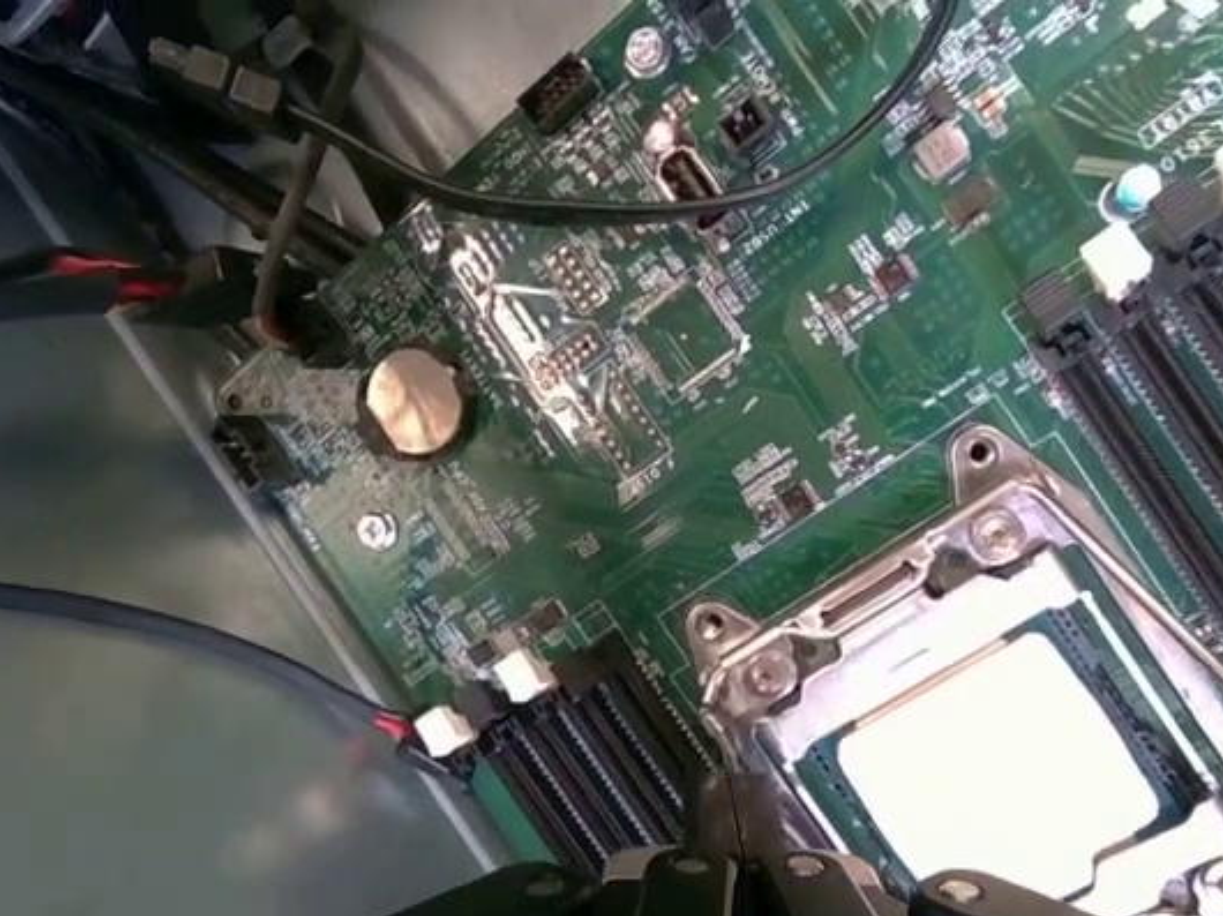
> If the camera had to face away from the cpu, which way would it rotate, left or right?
left
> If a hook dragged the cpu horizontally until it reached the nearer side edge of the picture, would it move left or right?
right
